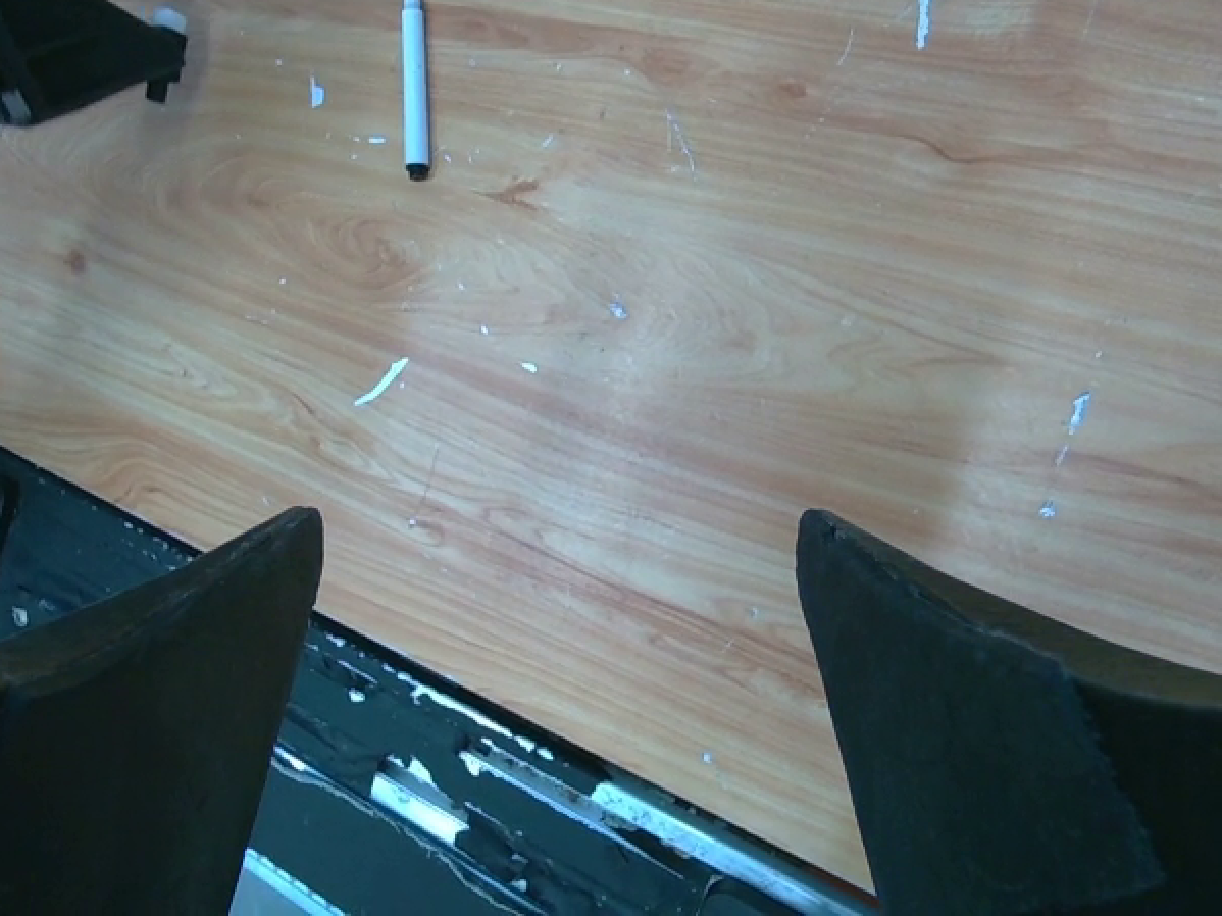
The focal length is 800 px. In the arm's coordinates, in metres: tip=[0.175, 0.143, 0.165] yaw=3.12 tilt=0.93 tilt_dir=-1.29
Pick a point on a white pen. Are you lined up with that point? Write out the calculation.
White pen: pixel (413, 9)
Spot straight below the gripper: (704, 476)
Offset right in the image ≈ -0.121 m
Offset up in the image ≈ 0.194 m
Image right, in the arm's axes = (cos(yaw), sin(yaw)) = (cos(3.12), sin(3.12)) = (-1.000, 0.022)
Image up, in the arm's axes = (-sin(yaw), cos(yaw)) = (-0.022, -1.000)
Move = offset right × image right + offset up × image up = -0.121 × (-1.000, 0.022) + 0.194 × (-0.022, -1.000) = (0.117, -0.197) m
New position = tip + move = (0.175, 0.143) + (0.117, -0.197) = (0.292, -0.054) m
Length of the move = √(0.117² + (-0.197)²) = 0.229 m
Lined up (within 0.02 m)? 0.229 ≥ 0.02, so no
